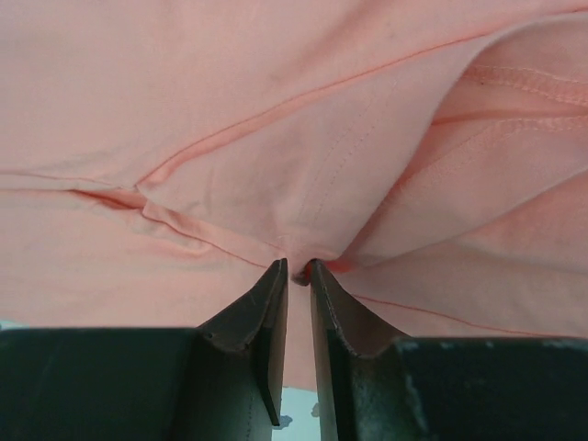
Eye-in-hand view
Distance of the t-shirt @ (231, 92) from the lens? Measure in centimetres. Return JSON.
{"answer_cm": 14.8}
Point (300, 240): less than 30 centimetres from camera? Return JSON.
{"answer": true}
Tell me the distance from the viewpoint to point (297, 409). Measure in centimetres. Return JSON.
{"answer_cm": 20.1}
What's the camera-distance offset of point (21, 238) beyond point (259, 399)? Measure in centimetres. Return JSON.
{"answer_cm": 18.2}
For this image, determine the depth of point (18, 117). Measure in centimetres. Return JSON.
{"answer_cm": 20.8}
